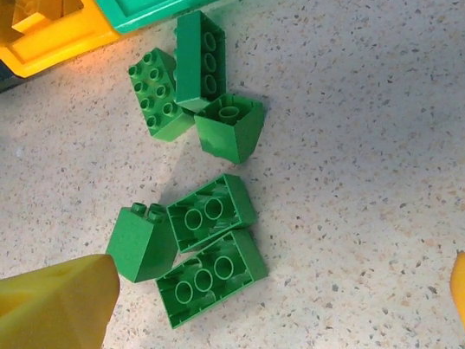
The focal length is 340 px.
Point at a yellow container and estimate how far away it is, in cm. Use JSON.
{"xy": [37, 38], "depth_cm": 27.5}
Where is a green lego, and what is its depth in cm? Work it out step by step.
Pixel: (229, 263)
Edges: (163, 302), (257, 248)
Size in the image = sqrt((257 - 163)^2 + (302 - 248)^2) = 108 px
True size ≈ 6.6 cm
Distance = focal length * true size / size in the image = 340 * 6.6 / 108 = 20.8 cm
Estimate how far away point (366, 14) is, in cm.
21.1
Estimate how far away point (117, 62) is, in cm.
29.7
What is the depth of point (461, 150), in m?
0.176
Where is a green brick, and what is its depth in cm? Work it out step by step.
Pixel: (220, 207)
Edges: (172, 228), (248, 194)
Size in the image = sqrt((248 - 172)^2 + (228 - 194)^2) = 83 px
True size ≈ 5.1 cm
Distance = focal length * true size / size in the image = 340 * 5.1 / 83 = 20.9 cm
